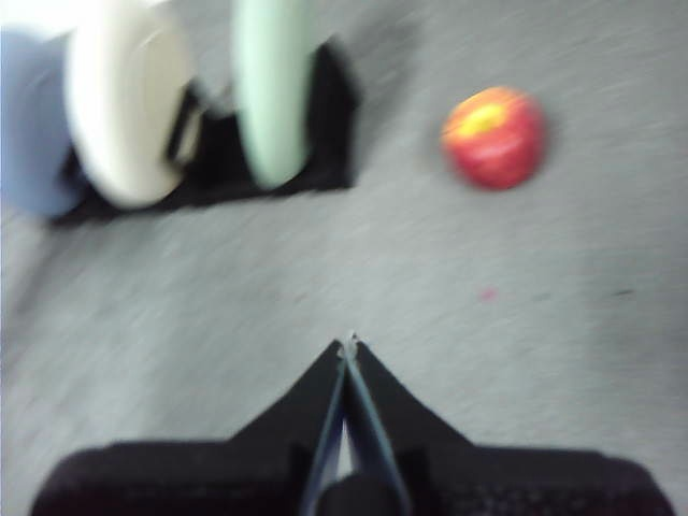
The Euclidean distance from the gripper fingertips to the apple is 10.6 in.
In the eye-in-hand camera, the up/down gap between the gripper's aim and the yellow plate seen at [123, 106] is 1.7 in up.
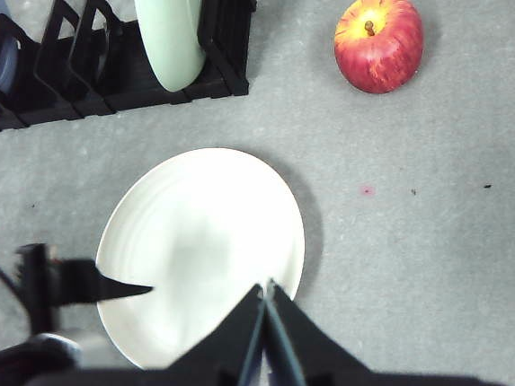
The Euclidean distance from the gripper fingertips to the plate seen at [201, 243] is 10.0 in.
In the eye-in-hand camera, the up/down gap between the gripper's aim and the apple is 3.2 in up.
